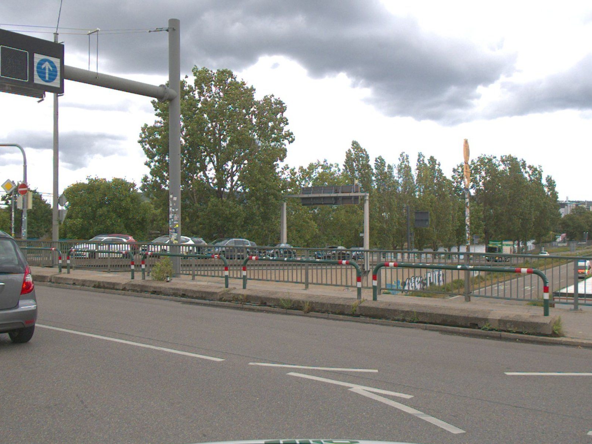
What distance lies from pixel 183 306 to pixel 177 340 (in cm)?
420

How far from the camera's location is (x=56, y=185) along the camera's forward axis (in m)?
31.9

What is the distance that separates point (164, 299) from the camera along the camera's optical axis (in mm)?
14085

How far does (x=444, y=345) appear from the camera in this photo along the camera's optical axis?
8.44 m

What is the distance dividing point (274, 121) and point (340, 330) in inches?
2253

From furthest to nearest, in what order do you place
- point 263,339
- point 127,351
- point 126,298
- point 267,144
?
point 267,144 > point 126,298 > point 263,339 > point 127,351

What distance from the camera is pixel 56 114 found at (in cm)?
3192

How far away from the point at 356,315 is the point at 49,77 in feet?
32.2

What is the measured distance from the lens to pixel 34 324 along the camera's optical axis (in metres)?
7.36

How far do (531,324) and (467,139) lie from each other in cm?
462

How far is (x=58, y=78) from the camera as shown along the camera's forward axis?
15.1 metres

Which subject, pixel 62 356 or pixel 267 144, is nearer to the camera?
pixel 62 356

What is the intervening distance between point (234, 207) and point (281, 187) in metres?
6.19

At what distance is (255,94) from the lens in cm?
7207

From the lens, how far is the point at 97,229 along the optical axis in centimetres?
5078

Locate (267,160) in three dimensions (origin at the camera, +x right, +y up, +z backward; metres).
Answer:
(-2.96, 6.08, -61.60)

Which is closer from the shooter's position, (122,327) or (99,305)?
(122,327)

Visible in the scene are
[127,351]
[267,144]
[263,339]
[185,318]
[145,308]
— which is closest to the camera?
[127,351]

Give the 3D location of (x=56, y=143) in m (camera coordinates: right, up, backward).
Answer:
(-12.92, 4.03, -31.88)

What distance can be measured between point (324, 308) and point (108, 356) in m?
4.86

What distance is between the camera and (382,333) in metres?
9.55

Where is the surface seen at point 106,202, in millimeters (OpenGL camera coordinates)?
(-16427, 1627, -51324)

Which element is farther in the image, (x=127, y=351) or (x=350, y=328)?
(x=350, y=328)
